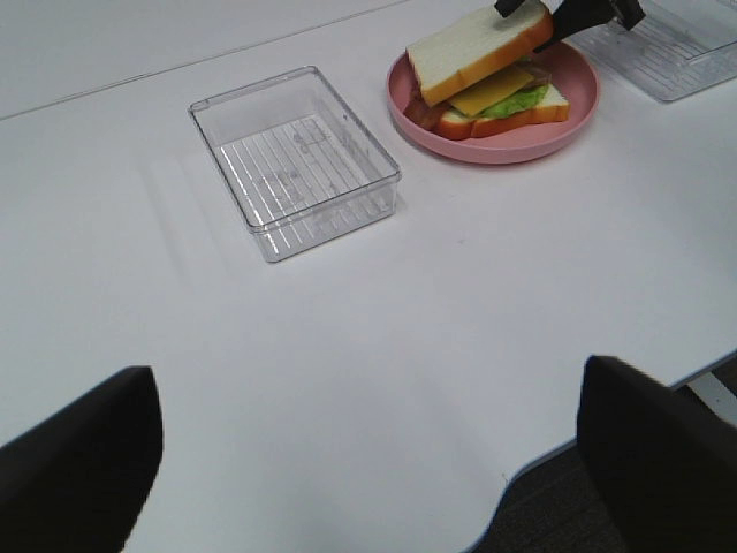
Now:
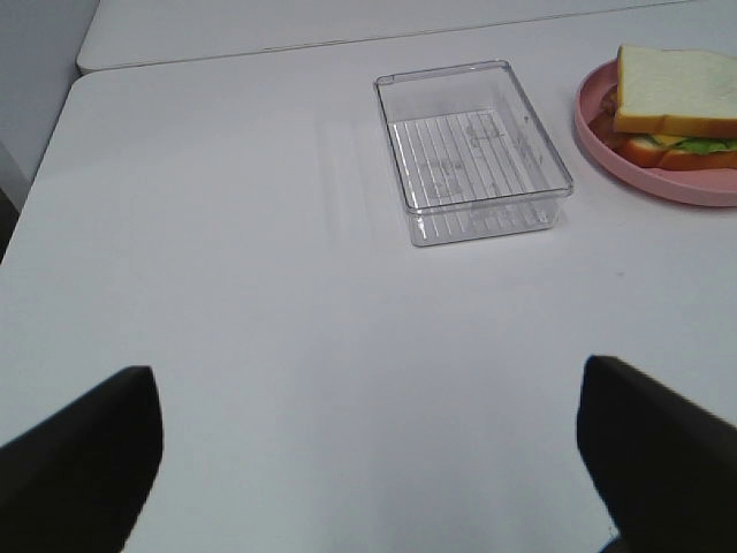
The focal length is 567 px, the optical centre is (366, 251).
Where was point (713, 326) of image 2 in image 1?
[547, 266]
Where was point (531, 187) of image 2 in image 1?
[366, 179]
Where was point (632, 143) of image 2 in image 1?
[444, 120]
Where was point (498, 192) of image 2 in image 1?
[337, 192]
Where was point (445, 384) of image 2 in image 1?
[328, 389]
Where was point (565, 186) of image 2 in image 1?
[394, 172]
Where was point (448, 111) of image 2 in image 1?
[272, 124]
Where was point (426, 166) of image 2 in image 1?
[263, 182]
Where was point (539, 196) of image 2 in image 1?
[374, 186]
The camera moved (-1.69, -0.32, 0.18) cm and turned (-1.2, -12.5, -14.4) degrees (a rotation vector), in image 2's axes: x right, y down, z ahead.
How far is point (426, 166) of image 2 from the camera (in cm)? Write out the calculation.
In image 1: (263, 182)
Lens distortion: small
Without the rotation = (263, 182) rotated by (1.2, 12.5, 14.4) degrees = (408, 163)
Disparity in x = 408 - 426 = -18 px
Pixels from centre = 408 - 366 = 42 px
Depth = (focal length × move right - pixels from centre × move ahead) / disparity = (567 × (-1.69) - 42 × 0.18) / (-18) = (-958.23 - 7.56) / (-18) = -965.79 / (-18) = 53.7 cm
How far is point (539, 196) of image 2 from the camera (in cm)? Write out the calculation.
In image 1: (374, 186)
Lens distortion: small
Without the rotation = (374, 186) rotated by (1.2, 12.5, 14.4) degrees = (517, 192)
Disparity in x = 517 - 539 = -22 px
Pixels from centre = 517 - 366 = 151 px
Depth = (focal length × move right - pixels from centre × move ahead) / disparity = (567 × (-1.69) - 151 × 0.18) / (-22) = (-958.23 - 27.18) / (-22) = -985.41 / (-22) = 44.8 cm
